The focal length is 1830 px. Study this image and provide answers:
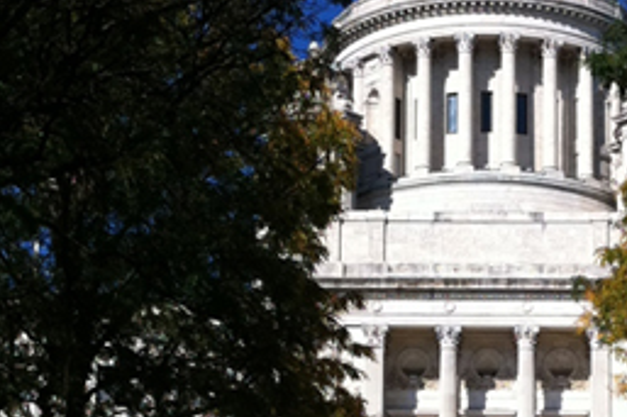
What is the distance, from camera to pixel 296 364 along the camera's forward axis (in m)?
28.7

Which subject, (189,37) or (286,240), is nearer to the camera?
(189,37)

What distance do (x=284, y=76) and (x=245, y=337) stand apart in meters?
3.63

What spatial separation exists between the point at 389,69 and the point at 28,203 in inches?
2191

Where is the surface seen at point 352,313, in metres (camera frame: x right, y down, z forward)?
(1.34, 3.59, 62.63)

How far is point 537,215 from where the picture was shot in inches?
2581

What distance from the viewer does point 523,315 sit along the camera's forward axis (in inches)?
2450

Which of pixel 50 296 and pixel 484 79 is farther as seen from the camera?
pixel 484 79

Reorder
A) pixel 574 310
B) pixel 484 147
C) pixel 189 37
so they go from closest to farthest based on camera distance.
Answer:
1. pixel 189 37
2. pixel 574 310
3. pixel 484 147

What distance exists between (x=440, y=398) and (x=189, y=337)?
1450 inches

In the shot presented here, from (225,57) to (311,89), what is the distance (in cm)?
344

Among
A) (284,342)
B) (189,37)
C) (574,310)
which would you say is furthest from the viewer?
(574,310)

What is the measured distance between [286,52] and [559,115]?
53.0 metres

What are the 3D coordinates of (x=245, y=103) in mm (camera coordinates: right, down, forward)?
(-888, -1371, 24059)

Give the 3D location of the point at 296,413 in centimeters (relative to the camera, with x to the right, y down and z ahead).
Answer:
(-25, 303, 2707)

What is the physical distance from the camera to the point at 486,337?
6345 cm

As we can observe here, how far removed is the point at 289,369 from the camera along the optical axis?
27321mm

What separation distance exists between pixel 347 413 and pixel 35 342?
7335 mm

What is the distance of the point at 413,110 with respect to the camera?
3061 inches

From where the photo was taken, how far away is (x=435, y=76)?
78054 mm

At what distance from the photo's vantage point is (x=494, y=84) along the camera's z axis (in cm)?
7722

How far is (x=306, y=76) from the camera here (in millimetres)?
26017

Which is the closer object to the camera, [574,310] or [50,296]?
[50,296]
